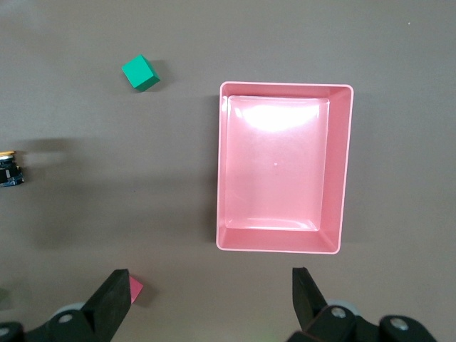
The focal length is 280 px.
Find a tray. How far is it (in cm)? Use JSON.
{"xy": [345, 171], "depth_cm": 51.9}
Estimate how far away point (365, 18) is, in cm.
56.5
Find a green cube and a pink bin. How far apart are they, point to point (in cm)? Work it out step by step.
Green cube: pixel (140, 72), depth ≈ 54.9 cm
Pink bin: pixel (283, 167), depth ≈ 61.7 cm
Difference across the image ≈ 35.3 cm
Depth difference = 61.7 − 54.9 = 6.8 cm
Total distance = √(difference across the image² + depth difference²) = √(35.3² + 6.8²) = 35.9 cm
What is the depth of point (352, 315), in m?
0.102
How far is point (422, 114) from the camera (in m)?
0.588
